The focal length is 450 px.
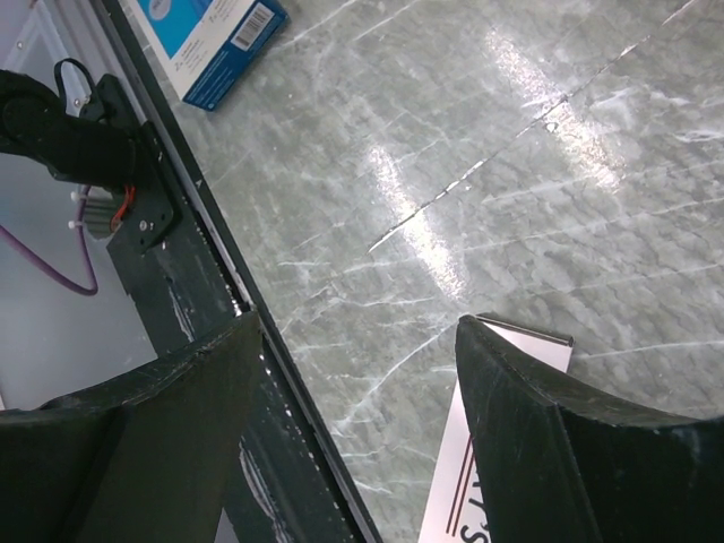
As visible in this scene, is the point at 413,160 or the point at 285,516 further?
the point at 285,516

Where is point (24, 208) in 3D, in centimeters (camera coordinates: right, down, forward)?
(-45.4, -7.9, 57.7)

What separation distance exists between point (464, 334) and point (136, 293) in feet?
1.381

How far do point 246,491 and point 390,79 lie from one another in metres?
0.356

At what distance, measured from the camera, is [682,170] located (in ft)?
0.784

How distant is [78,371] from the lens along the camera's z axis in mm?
512

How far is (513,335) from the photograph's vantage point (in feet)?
0.823

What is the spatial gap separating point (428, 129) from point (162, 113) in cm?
29.4

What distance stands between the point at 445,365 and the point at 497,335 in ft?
0.624

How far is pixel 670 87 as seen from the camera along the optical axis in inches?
9.51

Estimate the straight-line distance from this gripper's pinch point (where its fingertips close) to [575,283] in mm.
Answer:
173

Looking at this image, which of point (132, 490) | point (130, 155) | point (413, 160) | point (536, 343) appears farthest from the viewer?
point (130, 155)

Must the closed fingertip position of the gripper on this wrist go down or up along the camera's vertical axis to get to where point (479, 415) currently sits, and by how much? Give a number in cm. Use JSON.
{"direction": "down", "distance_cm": 1.9}

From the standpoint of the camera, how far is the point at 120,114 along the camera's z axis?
465mm

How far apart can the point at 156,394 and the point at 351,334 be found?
262 mm

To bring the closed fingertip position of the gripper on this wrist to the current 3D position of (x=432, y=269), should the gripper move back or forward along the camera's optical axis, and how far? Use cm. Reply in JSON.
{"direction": "forward", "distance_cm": 15.9}

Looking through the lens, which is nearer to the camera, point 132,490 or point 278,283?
point 132,490

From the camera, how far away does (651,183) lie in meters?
0.246

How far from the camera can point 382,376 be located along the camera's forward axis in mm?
326

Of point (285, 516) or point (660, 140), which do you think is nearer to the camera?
point (660, 140)

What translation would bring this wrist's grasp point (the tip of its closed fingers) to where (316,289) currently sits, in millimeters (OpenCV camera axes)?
(-38, -3, 206)

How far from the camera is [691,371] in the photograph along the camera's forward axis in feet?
0.777

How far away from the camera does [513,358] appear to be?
4.01 inches

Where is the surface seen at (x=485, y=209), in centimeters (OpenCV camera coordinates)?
(7.5, -3.9, 29.0)

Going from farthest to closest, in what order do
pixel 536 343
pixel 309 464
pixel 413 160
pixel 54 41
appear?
pixel 54 41
pixel 309 464
pixel 413 160
pixel 536 343

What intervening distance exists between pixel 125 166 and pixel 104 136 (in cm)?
3.3

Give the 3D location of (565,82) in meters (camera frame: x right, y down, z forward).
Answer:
(0.118, -0.113, 0.267)
